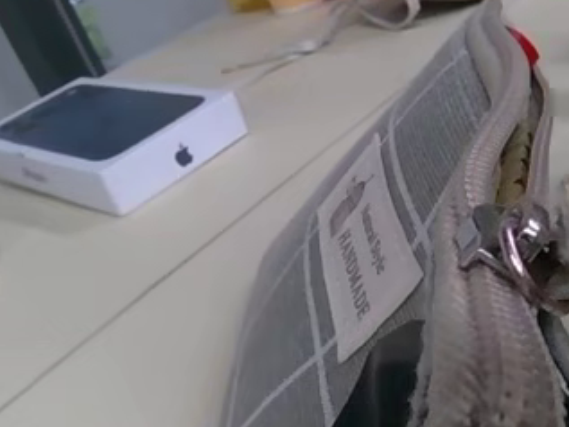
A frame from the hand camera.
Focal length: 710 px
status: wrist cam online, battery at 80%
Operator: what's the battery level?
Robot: The battery is at 80%.
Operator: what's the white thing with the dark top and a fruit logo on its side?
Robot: It's an Apple product box, lying flat on the table.
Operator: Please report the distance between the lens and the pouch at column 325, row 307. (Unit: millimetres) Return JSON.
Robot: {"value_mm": 146}
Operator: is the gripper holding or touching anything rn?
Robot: can't tell, no gripper clearly visible
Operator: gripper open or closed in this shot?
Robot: I can't tell, since the gripper jaws aren't clearly visible in this photo.
